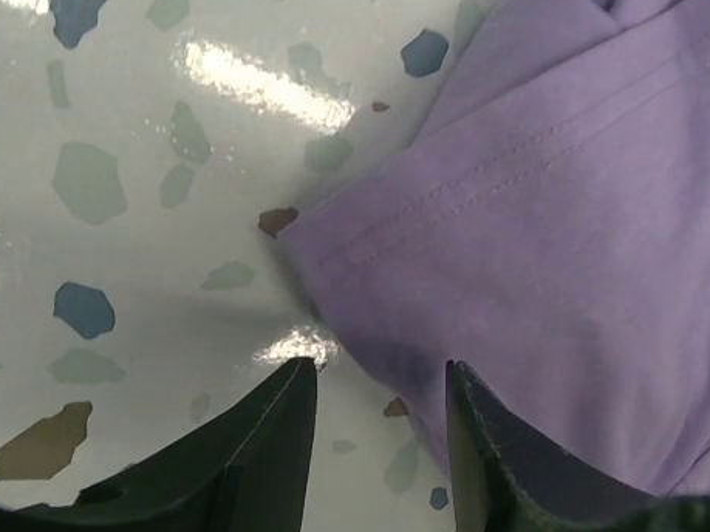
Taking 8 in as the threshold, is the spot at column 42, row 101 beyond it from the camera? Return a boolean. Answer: false
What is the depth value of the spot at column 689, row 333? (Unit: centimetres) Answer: About 16.8 cm from the camera.
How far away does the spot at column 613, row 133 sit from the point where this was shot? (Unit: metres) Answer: It's roughly 0.143 m from the lens.
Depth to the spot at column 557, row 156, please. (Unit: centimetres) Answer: Close to 14.0 cm.
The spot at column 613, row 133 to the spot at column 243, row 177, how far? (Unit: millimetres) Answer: Looks like 95 mm.
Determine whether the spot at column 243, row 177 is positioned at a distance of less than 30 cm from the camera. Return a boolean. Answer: true
